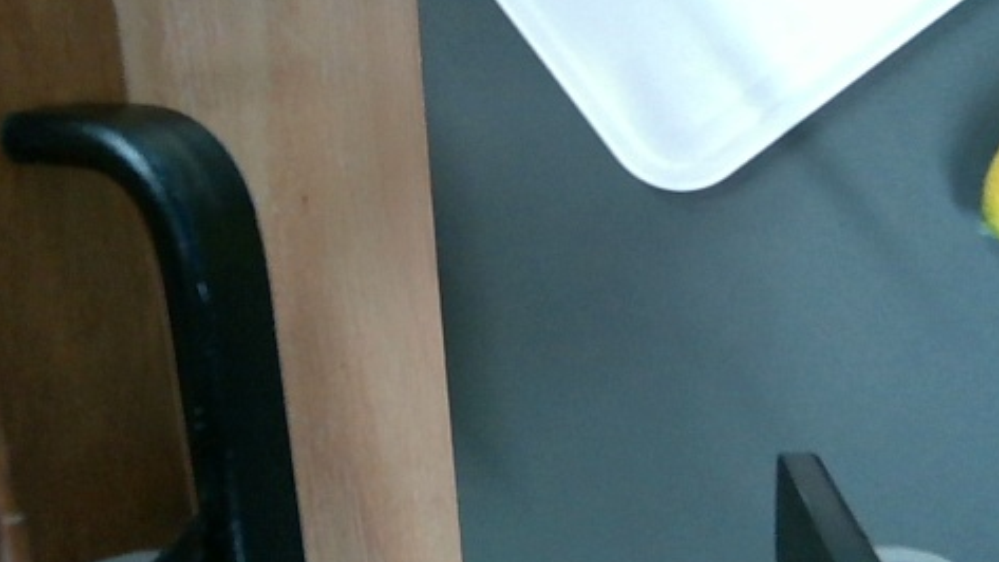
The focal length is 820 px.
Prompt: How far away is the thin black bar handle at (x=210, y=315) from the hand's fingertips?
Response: Around 7.0 centimeters.

